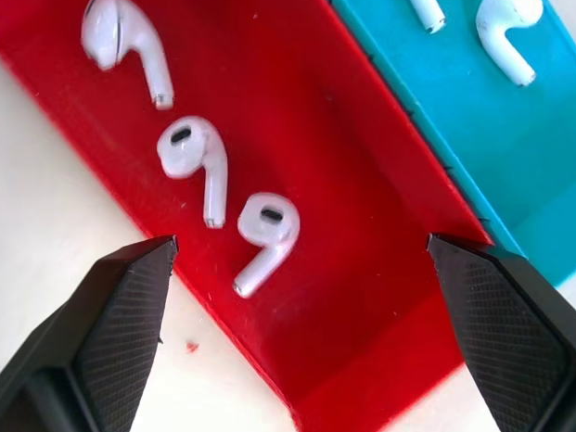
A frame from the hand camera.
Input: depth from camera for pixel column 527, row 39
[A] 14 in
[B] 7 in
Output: B
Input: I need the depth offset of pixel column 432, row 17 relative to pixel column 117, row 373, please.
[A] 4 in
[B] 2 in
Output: A
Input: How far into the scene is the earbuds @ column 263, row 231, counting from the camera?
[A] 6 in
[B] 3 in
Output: A
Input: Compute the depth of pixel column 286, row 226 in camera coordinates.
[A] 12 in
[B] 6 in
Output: B
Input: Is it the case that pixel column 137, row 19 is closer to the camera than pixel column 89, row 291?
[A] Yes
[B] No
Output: B
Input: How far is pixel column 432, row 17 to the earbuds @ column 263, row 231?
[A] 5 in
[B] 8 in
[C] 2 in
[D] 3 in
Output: A
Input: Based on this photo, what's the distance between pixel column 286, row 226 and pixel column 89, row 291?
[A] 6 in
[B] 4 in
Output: B
